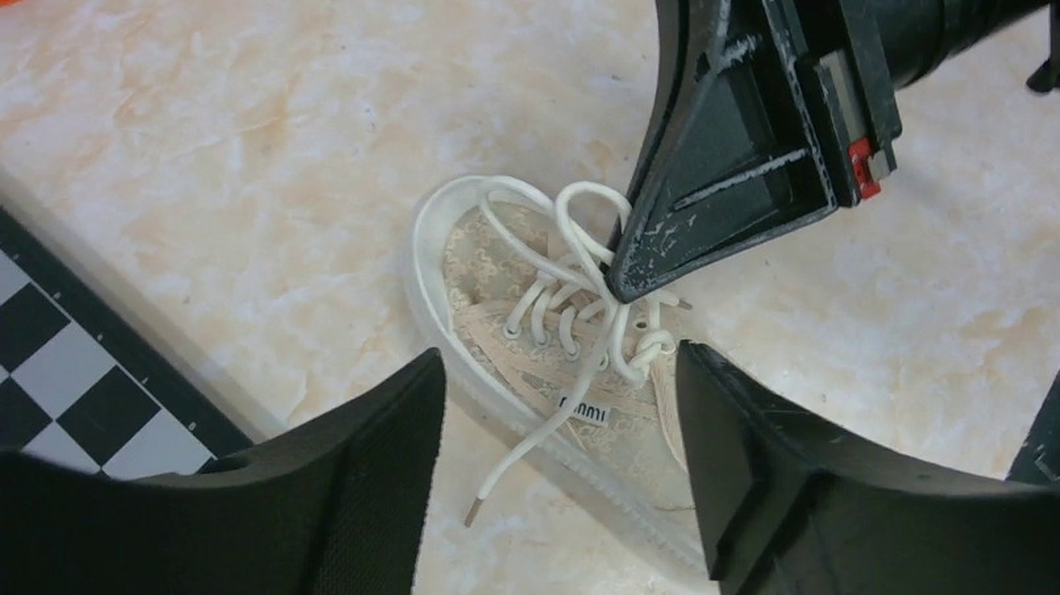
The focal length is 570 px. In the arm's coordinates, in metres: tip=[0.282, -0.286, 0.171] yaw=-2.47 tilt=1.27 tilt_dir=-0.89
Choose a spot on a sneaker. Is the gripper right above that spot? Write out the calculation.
Sneaker: pixel (560, 356)
Spot straight below the gripper: (569, 420)
Error right in the image ≈ -0.003 m
Error up in the image ≈ 0.028 m
Image right, in the arm's axes = (cos(yaw), sin(yaw)) = (cos(-2.47), sin(-2.47)) = (-0.783, -0.622)
Image up, in the arm's axes = (-sin(yaw), cos(yaw)) = (0.622, -0.783)
Move = error right · image right + error up · image up = -0.003 · (-0.783, -0.622) + 0.028 · (0.622, -0.783) = (0.020, -0.020) m
Target = tip + move = (0.282, -0.286) + (0.020, -0.020) = (0.302, -0.306) m
Length of the move = √(0.020² + (-0.020)²) = 0.028 m
Lined up (within 0.02 m)? 0.028 ≥ 0.02, so no
